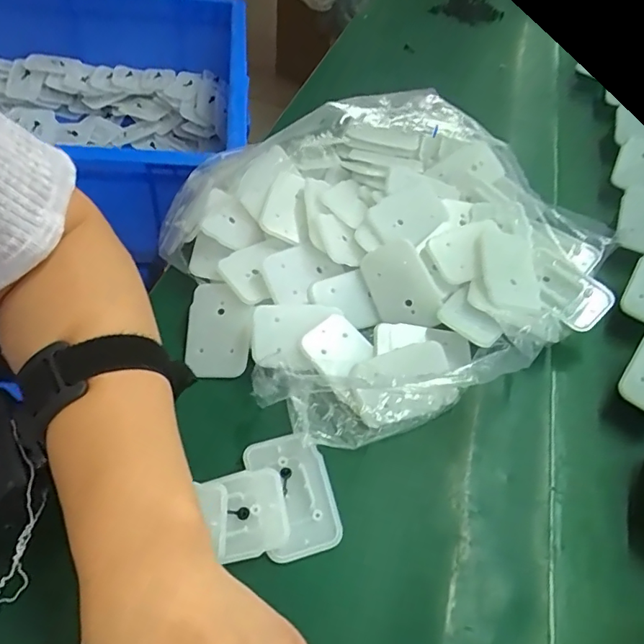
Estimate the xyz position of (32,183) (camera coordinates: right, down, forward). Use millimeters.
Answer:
(-138, -66, 242)

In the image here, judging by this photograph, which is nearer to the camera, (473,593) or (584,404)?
(473,593)

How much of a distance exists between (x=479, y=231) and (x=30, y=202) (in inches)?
11.57

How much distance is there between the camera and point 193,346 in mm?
345

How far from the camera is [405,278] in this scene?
1.188ft

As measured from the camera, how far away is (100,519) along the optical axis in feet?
0.680

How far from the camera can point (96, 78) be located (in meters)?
0.673

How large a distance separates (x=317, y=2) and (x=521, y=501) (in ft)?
3.544

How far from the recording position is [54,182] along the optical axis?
0.826 feet

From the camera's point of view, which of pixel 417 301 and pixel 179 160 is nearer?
pixel 417 301

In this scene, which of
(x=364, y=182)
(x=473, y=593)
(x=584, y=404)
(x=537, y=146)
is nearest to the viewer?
(x=473, y=593)

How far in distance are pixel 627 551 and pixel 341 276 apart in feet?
0.790

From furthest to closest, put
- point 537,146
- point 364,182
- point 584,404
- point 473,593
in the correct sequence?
point 537,146
point 364,182
point 584,404
point 473,593

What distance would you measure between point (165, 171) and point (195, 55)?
31.0cm

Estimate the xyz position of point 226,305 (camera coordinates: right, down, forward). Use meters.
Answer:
(-0.066, -0.012, 0.351)

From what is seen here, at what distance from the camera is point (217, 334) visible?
0.344 metres

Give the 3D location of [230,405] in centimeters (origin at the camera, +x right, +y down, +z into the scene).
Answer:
(-5.8, 5.3, 32.5)

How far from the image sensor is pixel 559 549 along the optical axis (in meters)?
0.283

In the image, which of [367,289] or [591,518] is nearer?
[591,518]

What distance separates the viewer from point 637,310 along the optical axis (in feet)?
1.204

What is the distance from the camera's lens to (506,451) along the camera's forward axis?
30.9 cm

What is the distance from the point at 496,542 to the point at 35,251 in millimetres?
280

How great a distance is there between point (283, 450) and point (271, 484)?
0.077 ft
